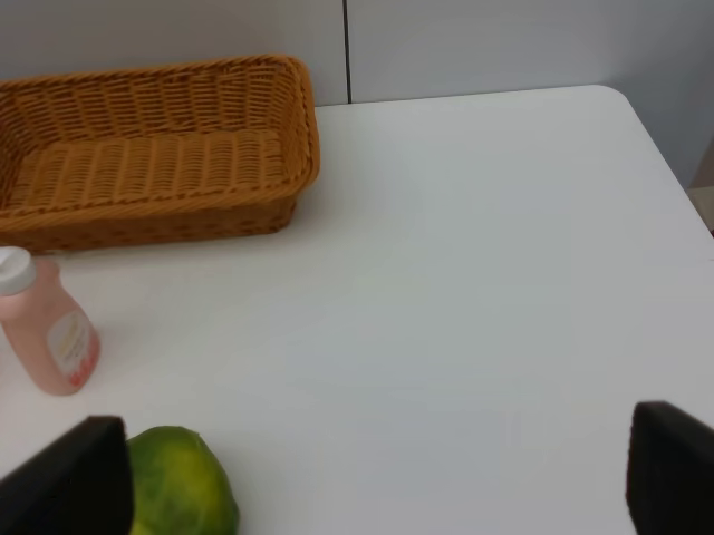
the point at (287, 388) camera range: 44.6 centimeters
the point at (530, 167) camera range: 59.3 centimeters
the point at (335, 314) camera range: 48.8 centimeters
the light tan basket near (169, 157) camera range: 61.2 centimeters
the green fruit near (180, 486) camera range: 33.9 centimeters
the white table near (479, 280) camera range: 50.4 centimeters
